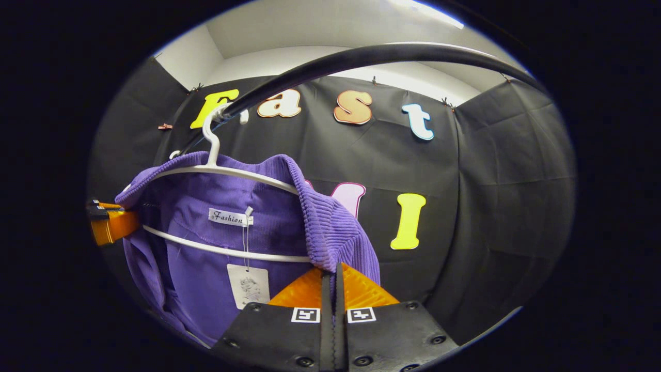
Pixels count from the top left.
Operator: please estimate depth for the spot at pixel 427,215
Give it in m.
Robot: Approximately 0.692 m.
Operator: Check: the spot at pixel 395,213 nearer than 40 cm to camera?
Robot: No.
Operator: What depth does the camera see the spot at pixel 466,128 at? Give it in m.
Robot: Approximately 0.717 m.
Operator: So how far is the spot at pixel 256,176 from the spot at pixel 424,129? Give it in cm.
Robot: Approximately 89.2 cm.
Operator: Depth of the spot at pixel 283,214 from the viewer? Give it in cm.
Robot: Approximately 15.9 cm.
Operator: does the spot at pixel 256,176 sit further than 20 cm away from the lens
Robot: No.
